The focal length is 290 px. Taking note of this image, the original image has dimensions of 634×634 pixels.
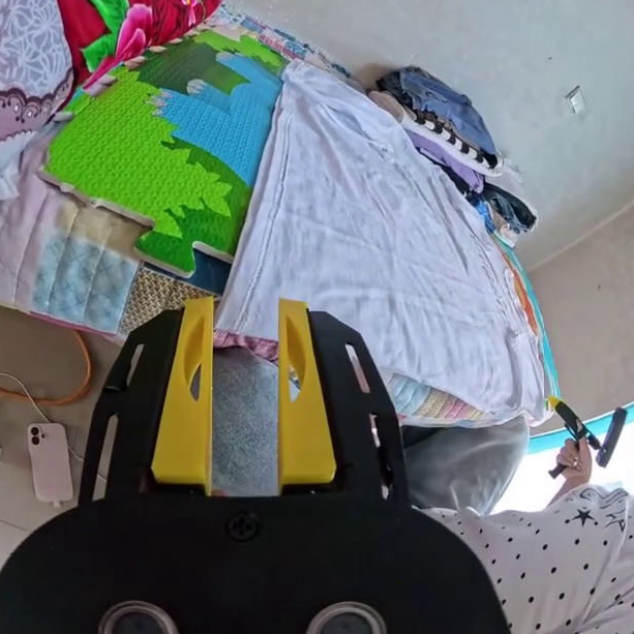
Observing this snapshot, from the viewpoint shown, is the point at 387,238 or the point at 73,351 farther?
the point at 73,351

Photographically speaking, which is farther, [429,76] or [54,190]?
[429,76]

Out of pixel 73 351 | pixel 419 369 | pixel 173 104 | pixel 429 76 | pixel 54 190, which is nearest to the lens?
pixel 54 190

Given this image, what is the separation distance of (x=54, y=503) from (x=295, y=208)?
86.1cm

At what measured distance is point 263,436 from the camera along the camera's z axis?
0.250m

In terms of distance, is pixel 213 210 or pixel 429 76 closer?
pixel 213 210

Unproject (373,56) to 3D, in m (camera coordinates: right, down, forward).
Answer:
(0.281, -0.978, 0.837)

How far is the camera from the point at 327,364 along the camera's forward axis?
0.091 m

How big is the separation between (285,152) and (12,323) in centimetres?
79.7

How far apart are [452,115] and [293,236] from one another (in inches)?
36.86

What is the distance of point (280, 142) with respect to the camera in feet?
1.154

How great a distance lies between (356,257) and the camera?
35.7 centimetres

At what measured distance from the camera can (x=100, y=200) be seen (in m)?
0.175

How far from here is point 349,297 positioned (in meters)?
0.324

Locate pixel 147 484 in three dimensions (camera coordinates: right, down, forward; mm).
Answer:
(-37, 40, 53)

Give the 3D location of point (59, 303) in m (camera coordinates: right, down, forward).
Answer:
(-0.220, -0.008, 0.183)

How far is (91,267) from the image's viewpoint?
7.33 inches

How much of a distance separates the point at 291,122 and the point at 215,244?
0.295 meters

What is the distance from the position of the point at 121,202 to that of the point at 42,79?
12.2 cm

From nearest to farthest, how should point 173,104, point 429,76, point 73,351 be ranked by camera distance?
point 173,104
point 73,351
point 429,76

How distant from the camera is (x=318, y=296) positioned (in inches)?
11.63

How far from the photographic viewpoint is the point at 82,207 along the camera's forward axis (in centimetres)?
17.1

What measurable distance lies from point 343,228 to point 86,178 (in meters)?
0.295
